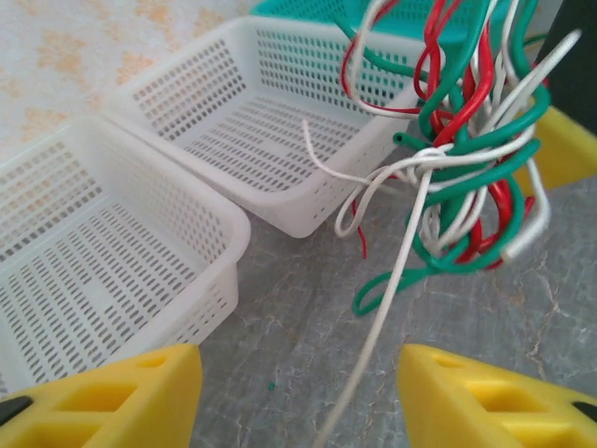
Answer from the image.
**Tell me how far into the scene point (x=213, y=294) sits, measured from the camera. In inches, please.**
approximately 10.9 inches

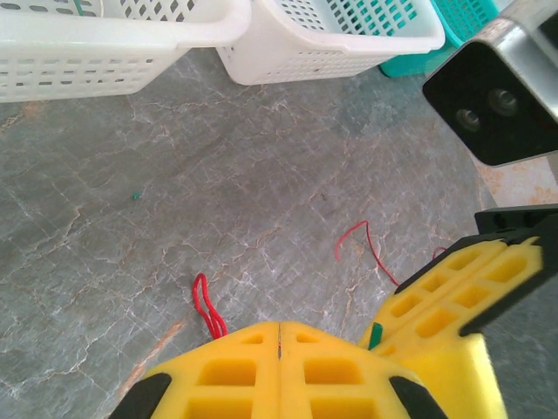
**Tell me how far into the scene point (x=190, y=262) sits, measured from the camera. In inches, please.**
approximately 9.4 inches

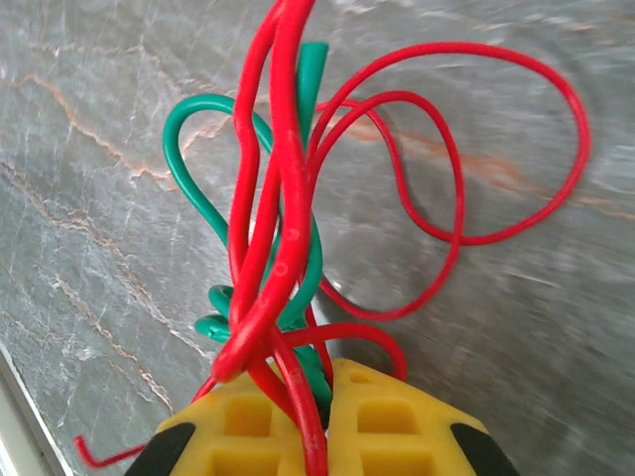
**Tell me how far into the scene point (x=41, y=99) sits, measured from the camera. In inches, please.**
approximately 6.3 inches

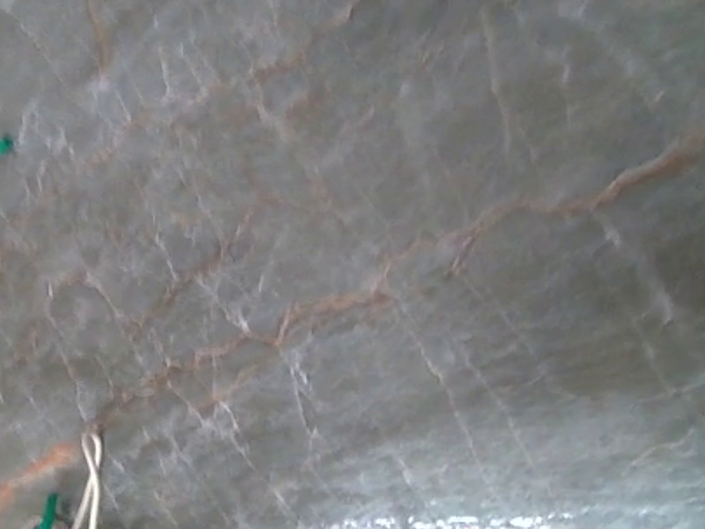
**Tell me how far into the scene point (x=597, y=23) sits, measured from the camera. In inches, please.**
approximately 5.0 inches

